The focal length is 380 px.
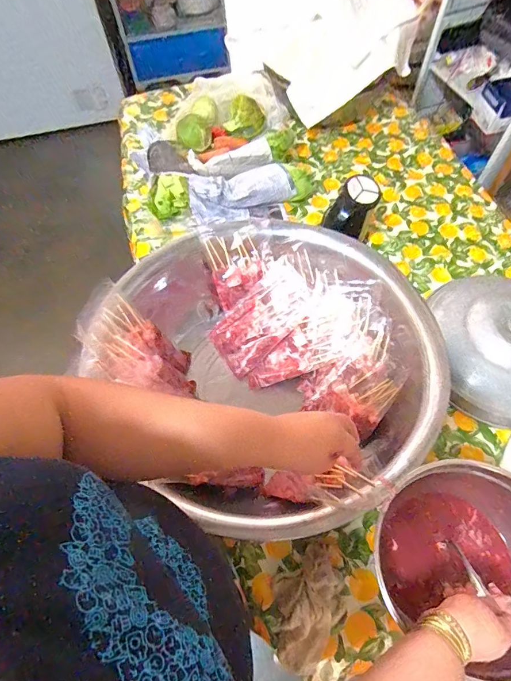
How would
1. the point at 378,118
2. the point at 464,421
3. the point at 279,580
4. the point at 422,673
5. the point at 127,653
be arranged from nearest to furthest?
the point at 127,653 → the point at 422,673 → the point at 279,580 → the point at 464,421 → the point at 378,118

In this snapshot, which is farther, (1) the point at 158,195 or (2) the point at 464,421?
(1) the point at 158,195

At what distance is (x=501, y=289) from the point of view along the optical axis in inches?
30.56

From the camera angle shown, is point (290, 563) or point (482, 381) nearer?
point (290, 563)

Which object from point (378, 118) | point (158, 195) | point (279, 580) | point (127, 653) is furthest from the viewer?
point (378, 118)

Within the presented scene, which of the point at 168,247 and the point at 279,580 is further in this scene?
the point at 168,247

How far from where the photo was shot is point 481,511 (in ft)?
1.878

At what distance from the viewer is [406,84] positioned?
1595 millimetres

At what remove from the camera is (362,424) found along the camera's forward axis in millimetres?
653

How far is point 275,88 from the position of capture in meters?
1.155

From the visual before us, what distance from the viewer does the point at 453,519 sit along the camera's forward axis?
0.563m

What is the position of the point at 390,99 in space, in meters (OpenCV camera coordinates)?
(0.402, -0.697, 1.214)

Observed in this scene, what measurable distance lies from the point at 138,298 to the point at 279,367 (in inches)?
11.82

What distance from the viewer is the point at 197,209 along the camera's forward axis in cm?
98.1

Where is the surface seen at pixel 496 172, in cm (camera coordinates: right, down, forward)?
(81.3, -55.1, 133.2)

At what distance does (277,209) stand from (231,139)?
0.881 feet

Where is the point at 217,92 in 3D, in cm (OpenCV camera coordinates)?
(-10.5, -69.3, 119.2)

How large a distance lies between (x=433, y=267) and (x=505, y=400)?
0.361m

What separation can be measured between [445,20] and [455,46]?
0.084 meters

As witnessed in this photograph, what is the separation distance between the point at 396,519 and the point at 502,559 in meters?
0.171

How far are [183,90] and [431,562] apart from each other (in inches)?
53.14

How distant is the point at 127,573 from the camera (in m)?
0.208

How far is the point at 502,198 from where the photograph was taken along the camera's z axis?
1.362 m
